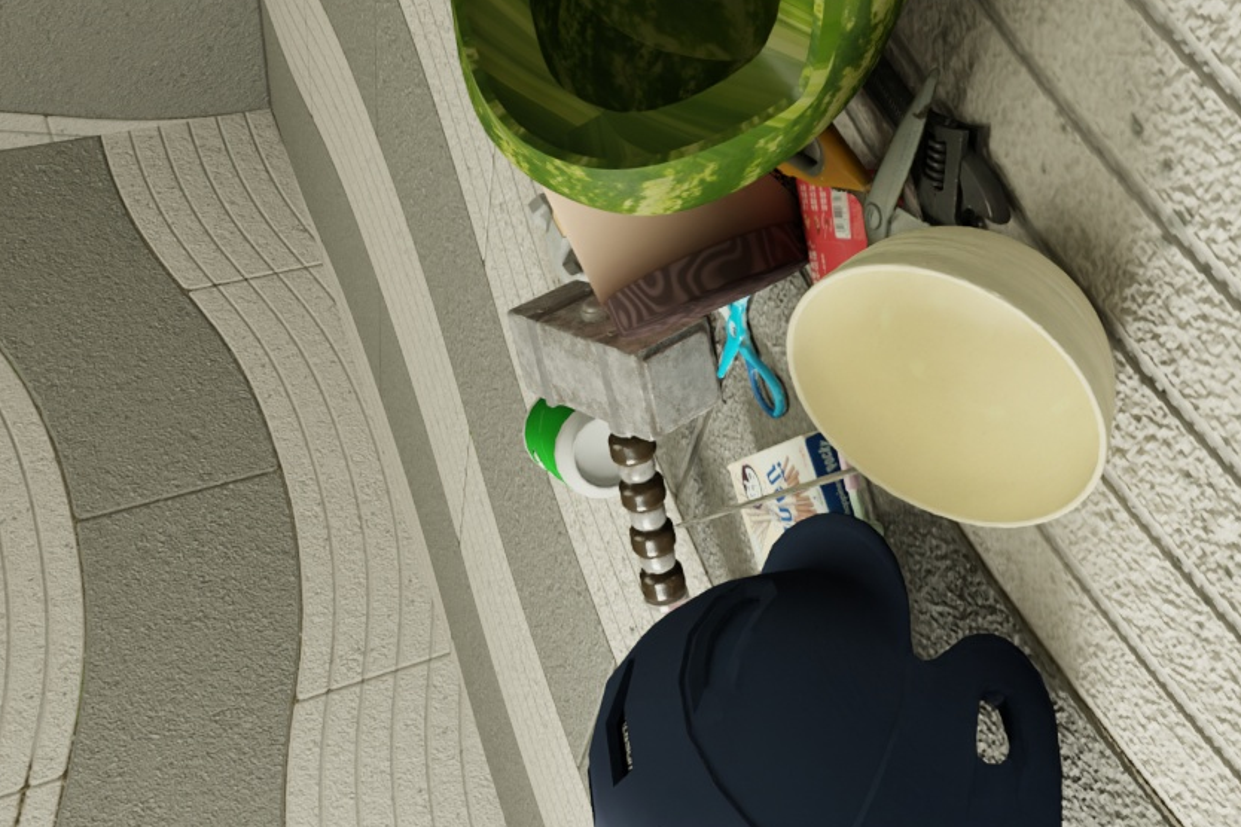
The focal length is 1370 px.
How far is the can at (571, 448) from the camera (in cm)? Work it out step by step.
Edges: (524, 431), (618, 471)
Actual size ≈ 9.5 cm
Size in pixels = √((618 - 524)² + (471 - 431)²) = 102 px
Depth = focal length × actual size / size in pixels = 1370 × 9.5 / 102 = 127.6 cm
